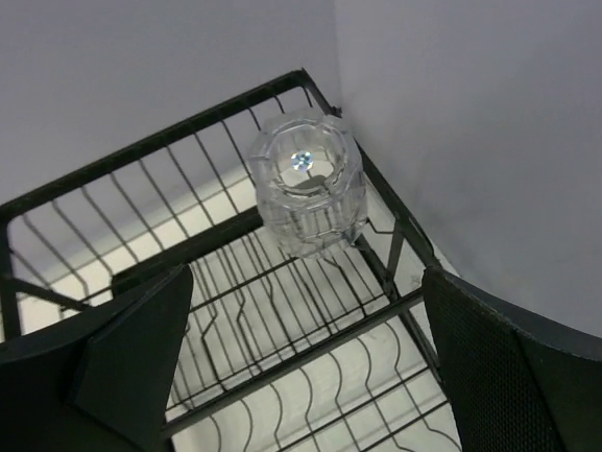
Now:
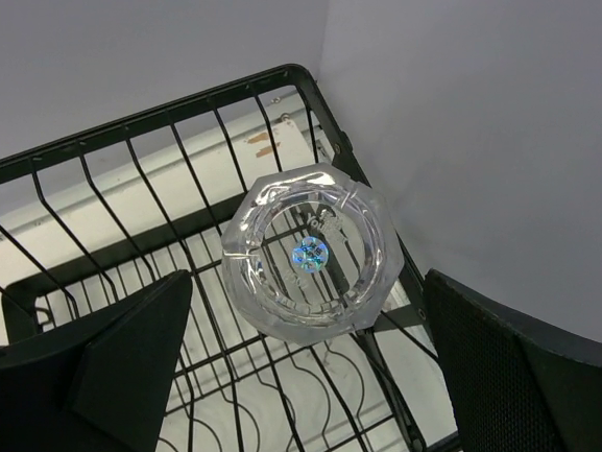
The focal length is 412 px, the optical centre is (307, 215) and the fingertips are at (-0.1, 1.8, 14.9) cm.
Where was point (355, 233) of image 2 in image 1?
[330, 147]
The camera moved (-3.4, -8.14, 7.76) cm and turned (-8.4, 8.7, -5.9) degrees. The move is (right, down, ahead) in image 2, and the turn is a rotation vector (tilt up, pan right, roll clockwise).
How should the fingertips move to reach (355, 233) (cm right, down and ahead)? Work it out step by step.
Match in image 1: (330, 147)
Lens distortion: small
Without the rotation = (330, 147) rotated by (8.4, -8.7, 5.9) degrees = (277, 82)
Disparity in y = 82 - 233 = -151 px
Pixels from centre = 82 - 215 = -133 px
Depth = (focal length * move down - pixels from centre * move ahead) / disparity = (412 * (-8.14) - (-133) * 7.76) / (-151) = (-3353.68 - (-1032.08)) / (-151) = -2321.6 / (-151) = 15.4 cm
Right of the camera = (x - centre x) * depth / focal length = (355 - 307) * 15.4 / 412 = 1.8 cm
Down from the camera = (y - centre y) * depth / focal length = (233 - 215) * 15.4 / 412 = 0.7 cm
Offset = (right, down, depth) - fingertips = (1.8, 0.7, 15.4) - (-0.1, 1.8, 14.9) = (1.9, -1.1, 0.5) cm
Would closing now pinch that exact spot? maybe
